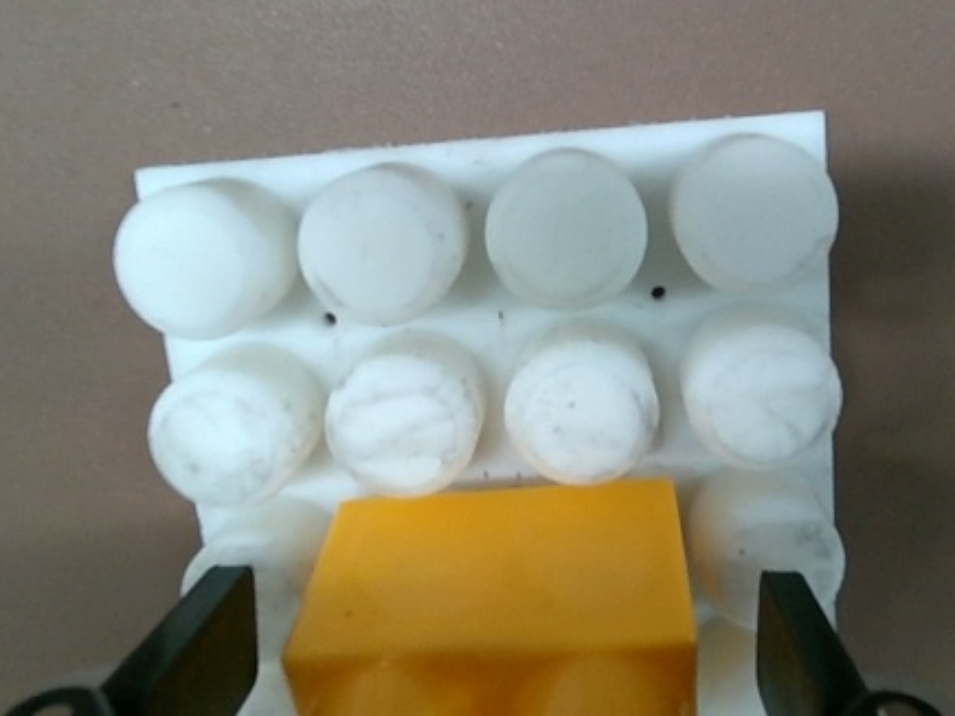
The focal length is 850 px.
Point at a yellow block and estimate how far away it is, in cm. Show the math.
Pixel: (492, 635)
Edges: (295, 632), (694, 632)
Size in the image = 694 - 295 = 399 px
True size ≈ 6.1 cm
Distance = focal length · true size / size in the image = 850 · 6.1 / 399 = 13.0 cm
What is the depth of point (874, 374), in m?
0.165
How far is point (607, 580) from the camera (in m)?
0.136
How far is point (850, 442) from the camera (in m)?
0.169
